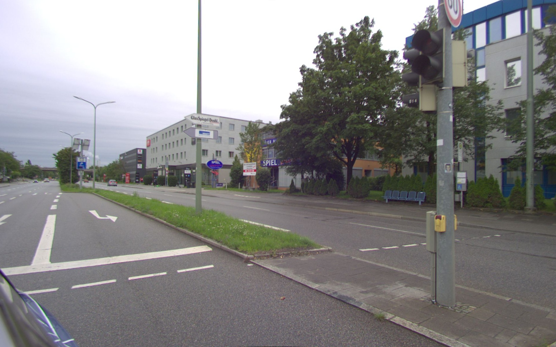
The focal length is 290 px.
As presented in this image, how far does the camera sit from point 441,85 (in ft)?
11.2

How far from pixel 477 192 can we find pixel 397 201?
461cm

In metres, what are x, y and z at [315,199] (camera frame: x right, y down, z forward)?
(3.39, 2.15, 23.31)

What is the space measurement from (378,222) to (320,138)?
969cm

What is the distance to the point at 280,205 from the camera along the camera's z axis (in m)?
20.7

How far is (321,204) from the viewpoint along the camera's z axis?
20148 mm

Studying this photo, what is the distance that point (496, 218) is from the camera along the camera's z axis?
12.2 metres

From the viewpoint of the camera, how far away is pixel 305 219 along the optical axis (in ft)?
39.9

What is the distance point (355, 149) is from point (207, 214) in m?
16.5

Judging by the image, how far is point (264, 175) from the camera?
33.0 meters

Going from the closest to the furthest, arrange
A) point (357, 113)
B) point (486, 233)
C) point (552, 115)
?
point (486, 233)
point (552, 115)
point (357, 113)

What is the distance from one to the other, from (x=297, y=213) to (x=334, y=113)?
10.1 meters

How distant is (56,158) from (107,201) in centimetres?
5465

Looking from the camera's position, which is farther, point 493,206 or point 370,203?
point 370,203

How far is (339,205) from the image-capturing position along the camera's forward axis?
60.6 feet

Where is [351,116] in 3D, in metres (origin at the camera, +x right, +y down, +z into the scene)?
(5.32, -3.77, 19.76)

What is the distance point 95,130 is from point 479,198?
36872mm

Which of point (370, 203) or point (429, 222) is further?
point (370, 203)

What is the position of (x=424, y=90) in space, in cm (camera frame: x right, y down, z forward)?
(186, -99, 357)

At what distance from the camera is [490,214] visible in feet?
44.3

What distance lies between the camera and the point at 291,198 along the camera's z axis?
82.7 feet

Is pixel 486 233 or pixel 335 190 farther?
pixel 335 190

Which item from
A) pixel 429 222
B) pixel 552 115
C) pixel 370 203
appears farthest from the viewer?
pixel 370 203
